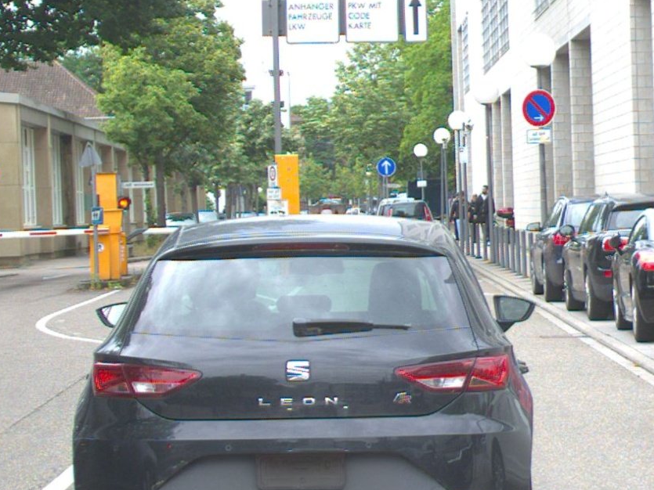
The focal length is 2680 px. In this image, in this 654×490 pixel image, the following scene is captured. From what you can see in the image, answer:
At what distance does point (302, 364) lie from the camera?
30.4 ft

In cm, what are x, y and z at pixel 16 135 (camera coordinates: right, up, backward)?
(-909, 318, -7945)

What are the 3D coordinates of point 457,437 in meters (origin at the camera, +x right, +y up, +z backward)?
(0.45, -0.66, -9.30)

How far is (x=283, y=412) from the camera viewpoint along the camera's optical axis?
9282 millimetres

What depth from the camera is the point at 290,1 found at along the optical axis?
5193 centimetres

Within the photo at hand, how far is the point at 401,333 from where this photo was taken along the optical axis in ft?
30.7

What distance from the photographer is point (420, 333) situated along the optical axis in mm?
9368

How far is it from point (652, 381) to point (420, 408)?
12.1 meters

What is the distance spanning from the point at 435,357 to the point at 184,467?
0.94 meters

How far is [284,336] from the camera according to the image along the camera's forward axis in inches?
365

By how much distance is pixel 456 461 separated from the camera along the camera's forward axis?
9279mm

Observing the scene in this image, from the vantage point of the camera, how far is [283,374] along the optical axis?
9.24m

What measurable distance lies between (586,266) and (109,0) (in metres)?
29.6

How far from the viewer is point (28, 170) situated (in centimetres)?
7947

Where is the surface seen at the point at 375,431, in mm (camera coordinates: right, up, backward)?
(166, -638, -9213)

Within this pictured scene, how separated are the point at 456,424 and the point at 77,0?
57.8 metres
